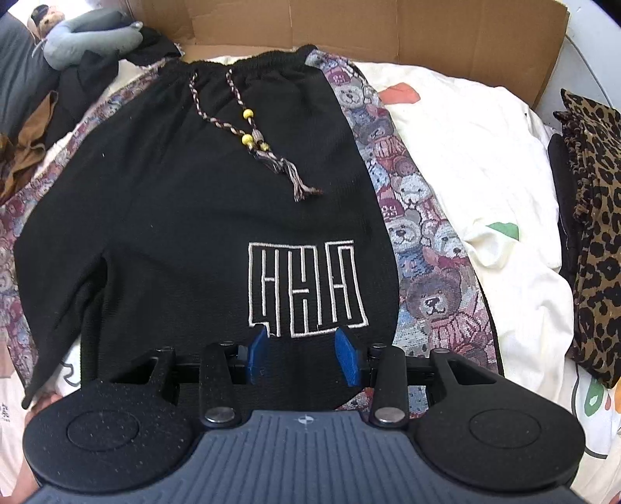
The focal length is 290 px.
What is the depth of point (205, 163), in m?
0.28
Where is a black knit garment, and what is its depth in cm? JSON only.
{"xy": [165, 237], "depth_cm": 23.9}
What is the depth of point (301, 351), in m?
0.19
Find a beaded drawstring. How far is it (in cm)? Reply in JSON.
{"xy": [253, 140], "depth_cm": 28.3}
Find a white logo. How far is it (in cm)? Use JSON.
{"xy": [287, 300], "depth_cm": 20.6}
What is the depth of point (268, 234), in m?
0.23
